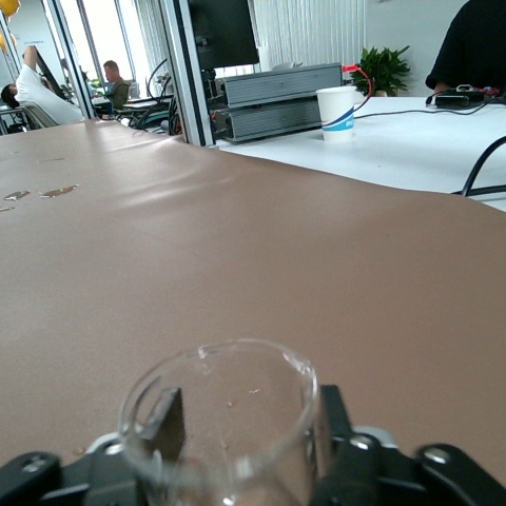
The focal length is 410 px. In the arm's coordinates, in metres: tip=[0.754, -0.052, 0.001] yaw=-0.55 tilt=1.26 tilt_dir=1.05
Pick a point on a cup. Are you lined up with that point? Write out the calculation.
Cup: pixel (215, 424)
Where the gripper would land if lowered vertically: (252, 415)
Error right in the picture ≈ -0.014 m
Error up in the picture ≈ -0.004 m
Picture right, in the arm's axes = (cos(yaw), sin(yaw)) = (cos(-0.55), sin(-0.55)) = (0.853, -0.523)
Picture up, in the arm's axes = (-sin(yaw), cos(yaw)) = (0.523, 0.853)
Move = error right × picture right + error up × picture up = -0.014 × (0.853, -0.523) + (-0.004) × (0.523, 0.853) = (-0.014, 0.004) m
New position = tip + move = (0.754, -0.052) + (-0.014, 0.004) = (0.740, -0.048) m
Length of the move = √((-0.014)² + 0.004²) = 0.015 m
Lined up (within 0.02 m)? 0.015 < 0.02, so yes
